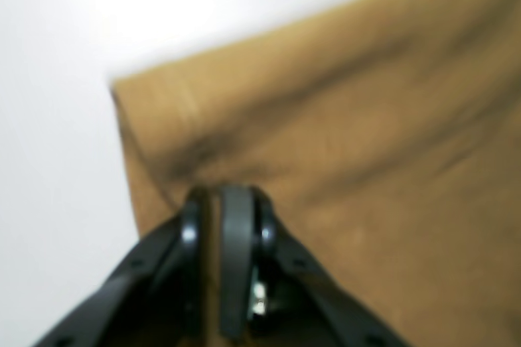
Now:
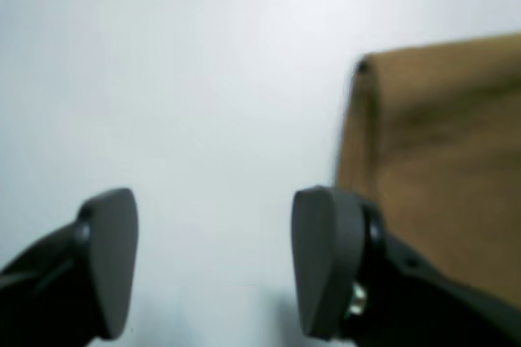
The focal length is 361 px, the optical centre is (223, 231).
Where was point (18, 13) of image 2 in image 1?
out of view
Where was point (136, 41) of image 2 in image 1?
out of view
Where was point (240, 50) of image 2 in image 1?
out of view
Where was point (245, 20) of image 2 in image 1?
out of view
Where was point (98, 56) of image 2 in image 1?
out of view
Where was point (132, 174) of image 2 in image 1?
out of view
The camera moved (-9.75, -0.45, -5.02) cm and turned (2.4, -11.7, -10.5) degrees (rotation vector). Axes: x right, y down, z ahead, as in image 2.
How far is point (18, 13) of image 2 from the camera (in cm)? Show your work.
In image 1: out of view, so can't triangulate
Depth ≈ 21.0 cm
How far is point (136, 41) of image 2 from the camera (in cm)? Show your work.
In image 1: out of view, so can't triangulate
Depth ≈ 20.0 cm
